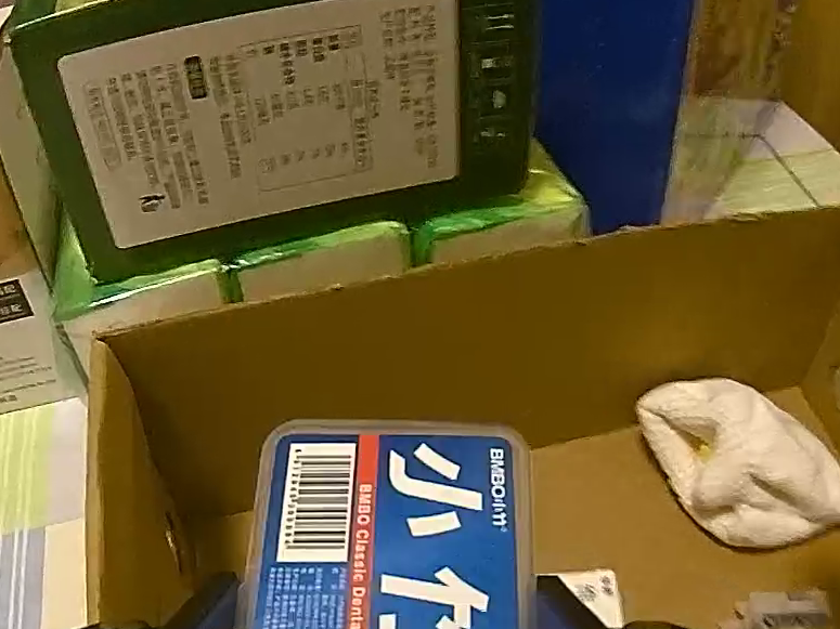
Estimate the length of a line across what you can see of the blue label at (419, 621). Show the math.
Actual size ≈ 4.7 cm
Endpoints: (252, 620), (519, 623)
Size in the image = √((519 − 252)² + (623 − 620)²) = 267 px
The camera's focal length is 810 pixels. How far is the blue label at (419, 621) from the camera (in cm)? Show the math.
Distance = focal length × actual size / size in the image = 810 × 4.7 / 267 = 14.3 cm
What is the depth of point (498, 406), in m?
0.354
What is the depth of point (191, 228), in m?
0.332
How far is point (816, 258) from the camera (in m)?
0.324
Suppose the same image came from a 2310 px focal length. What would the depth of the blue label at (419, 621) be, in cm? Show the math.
Distance = focal length × actual size / size in the image = 2310 × 4.7 / 267 = 40.7 cm
